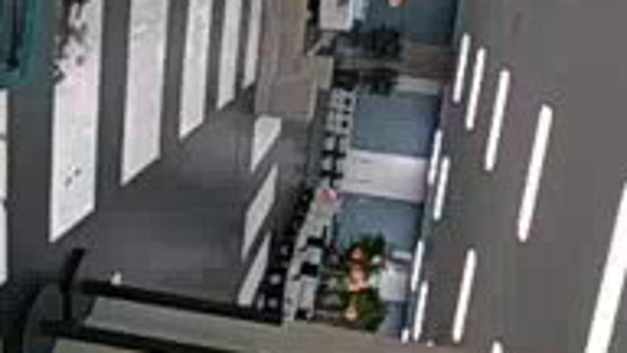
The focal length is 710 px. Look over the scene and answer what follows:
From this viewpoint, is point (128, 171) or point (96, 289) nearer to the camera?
point (96, 289)

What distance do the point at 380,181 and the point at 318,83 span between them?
6.296m

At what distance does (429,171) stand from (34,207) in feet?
40.008

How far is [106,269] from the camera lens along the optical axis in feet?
10.861

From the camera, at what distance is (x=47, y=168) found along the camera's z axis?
2.540 meters

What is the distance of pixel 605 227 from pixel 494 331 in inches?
111.53

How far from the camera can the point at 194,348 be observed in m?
2.559

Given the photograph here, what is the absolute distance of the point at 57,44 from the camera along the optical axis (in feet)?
8.039

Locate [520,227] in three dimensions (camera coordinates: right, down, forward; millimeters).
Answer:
(1920, 463, 6775)

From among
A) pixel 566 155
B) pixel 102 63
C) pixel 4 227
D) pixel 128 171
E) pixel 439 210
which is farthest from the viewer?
pixel 439 210

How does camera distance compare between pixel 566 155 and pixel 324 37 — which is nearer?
pixel 566 155

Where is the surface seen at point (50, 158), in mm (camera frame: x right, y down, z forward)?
(-967, -66, 2547)

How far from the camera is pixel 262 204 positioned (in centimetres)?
801.5

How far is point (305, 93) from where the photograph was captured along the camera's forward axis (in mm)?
6820

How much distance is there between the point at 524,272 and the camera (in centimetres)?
643.5

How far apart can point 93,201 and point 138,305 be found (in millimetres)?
657

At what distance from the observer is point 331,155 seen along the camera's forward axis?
47.569 feet

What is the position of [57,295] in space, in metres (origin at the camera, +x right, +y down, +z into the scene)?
(-0.989, 0.459, 2.698)

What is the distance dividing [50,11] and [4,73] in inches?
82.64

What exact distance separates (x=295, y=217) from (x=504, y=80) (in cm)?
432.5

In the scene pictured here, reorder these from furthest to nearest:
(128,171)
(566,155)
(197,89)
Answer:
(566,155) > (197,89) > (128,171)

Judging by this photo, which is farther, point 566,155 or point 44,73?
point 566,155

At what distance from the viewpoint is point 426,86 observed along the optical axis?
13899mm
